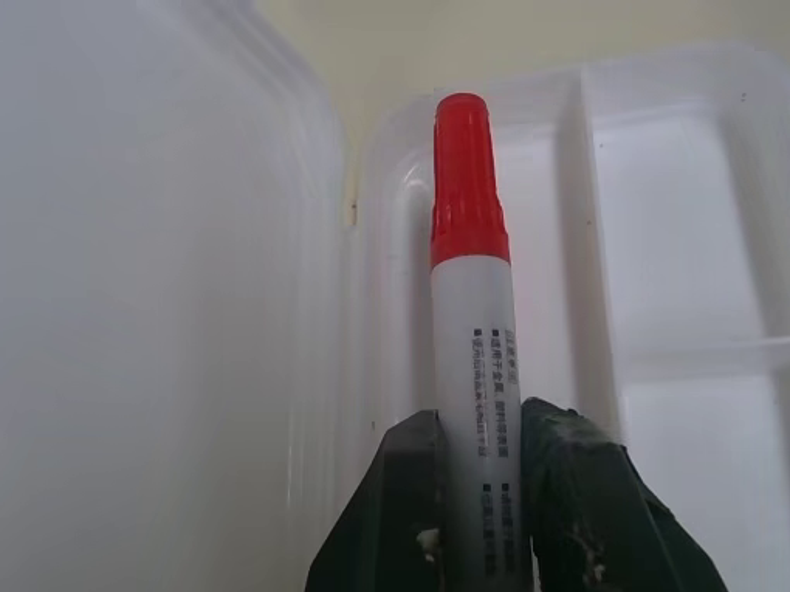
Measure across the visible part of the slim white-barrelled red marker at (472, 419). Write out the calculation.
True span ≈ 1.2 cm
Opposite edges: (442, 421), (521, 417)
Span in the image = √((521 - 442)² + (421 - 417)²) = 79 px
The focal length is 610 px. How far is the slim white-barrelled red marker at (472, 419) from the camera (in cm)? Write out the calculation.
Distance = focal length · true span / span in the image = 610 · 1.2 / 79 = 9.3 cm
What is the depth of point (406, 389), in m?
0.126
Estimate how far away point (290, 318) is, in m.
0.130
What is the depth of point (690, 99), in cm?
14.0
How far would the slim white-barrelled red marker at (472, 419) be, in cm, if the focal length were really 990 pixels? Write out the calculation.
Distance = focal length · true span / span in the image = 990 · 1.2 / 79 = 15.0 cm
